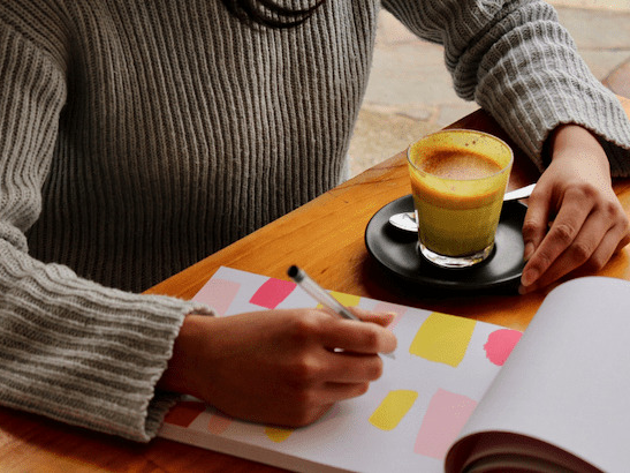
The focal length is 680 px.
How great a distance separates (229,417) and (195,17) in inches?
20.4

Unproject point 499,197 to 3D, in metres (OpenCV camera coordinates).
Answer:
(0.19, -0.04, 0.70)

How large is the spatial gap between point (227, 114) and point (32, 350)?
41 cm

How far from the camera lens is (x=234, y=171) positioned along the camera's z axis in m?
0.92

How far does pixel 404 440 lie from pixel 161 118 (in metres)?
0.53

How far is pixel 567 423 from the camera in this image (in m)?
0.42

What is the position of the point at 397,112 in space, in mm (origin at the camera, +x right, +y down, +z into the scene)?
(341, -508, 2778)

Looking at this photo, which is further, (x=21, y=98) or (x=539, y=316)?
(x=21, y=98)

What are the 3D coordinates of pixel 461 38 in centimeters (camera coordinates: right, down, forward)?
(22, -30, 102)

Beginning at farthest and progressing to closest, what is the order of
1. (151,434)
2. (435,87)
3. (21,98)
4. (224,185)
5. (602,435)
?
(435,87) → (224,185) → (21,98) → (151,434) → (602,435)

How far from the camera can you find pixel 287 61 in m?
0.95

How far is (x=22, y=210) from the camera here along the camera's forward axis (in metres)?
0.71

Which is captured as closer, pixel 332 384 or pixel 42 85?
pixel 332 384

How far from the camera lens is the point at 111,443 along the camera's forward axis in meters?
0.54

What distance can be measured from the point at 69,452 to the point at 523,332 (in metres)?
0.38

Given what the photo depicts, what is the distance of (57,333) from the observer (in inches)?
23.7

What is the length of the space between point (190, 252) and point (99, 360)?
410 millimetres

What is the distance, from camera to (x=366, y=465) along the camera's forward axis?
496 millimetres

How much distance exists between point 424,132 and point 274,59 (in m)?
1.75

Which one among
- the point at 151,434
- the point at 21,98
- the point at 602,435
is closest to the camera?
the point at 602,435

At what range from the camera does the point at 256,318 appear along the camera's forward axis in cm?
57

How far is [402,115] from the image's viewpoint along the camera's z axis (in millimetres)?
2752

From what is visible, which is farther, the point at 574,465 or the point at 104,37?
the point at 104,37
